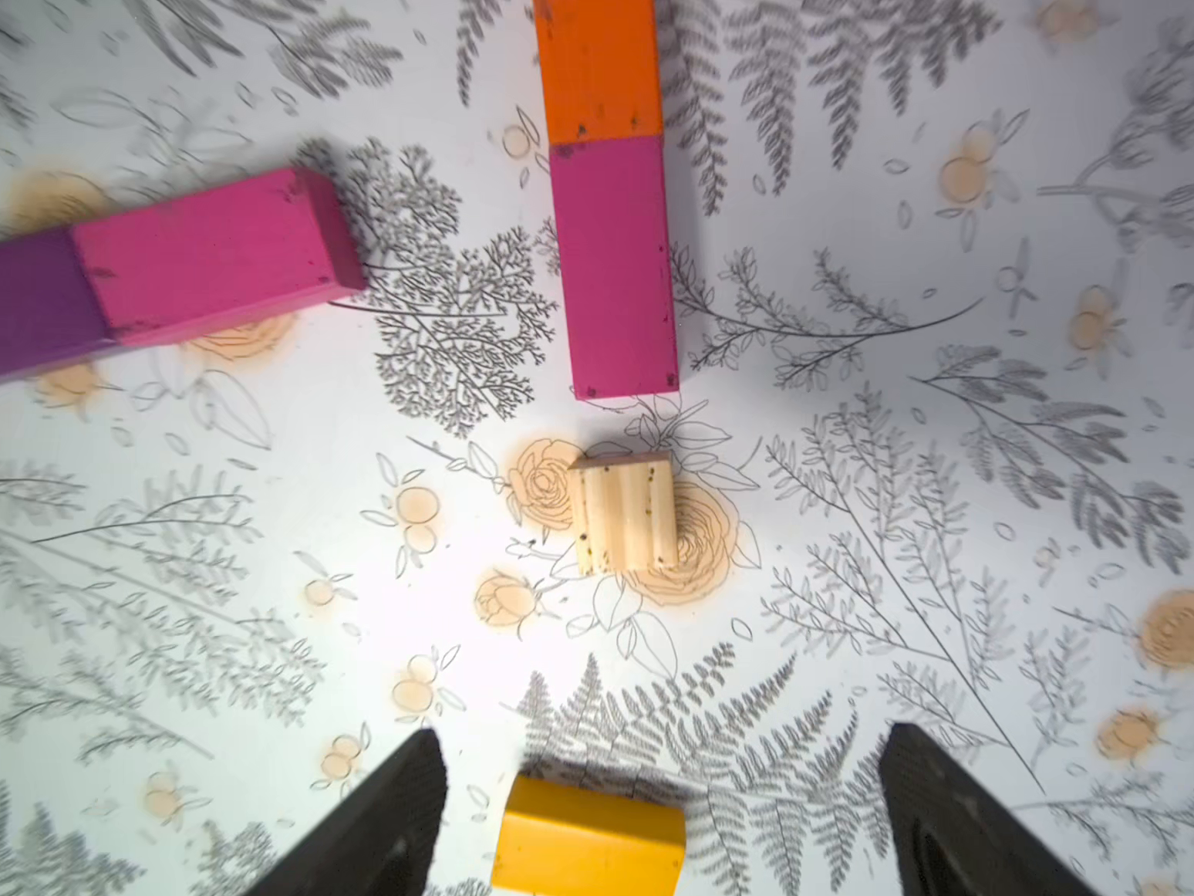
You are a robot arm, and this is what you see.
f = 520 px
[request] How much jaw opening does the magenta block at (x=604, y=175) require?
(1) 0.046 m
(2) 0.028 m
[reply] (2) 0.028 m
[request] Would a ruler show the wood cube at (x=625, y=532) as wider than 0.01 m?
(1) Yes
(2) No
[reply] (1) Yes
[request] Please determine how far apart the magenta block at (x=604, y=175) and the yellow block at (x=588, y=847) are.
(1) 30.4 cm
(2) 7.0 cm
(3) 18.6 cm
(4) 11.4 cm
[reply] (3) 18.6 cm
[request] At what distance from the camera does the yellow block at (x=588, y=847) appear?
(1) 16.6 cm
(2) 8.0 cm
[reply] (1) 16.6 cm
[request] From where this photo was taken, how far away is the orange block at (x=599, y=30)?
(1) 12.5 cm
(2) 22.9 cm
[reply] (1) 12.5 cm
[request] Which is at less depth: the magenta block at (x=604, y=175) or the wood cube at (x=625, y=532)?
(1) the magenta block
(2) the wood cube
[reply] (1) the magenta block
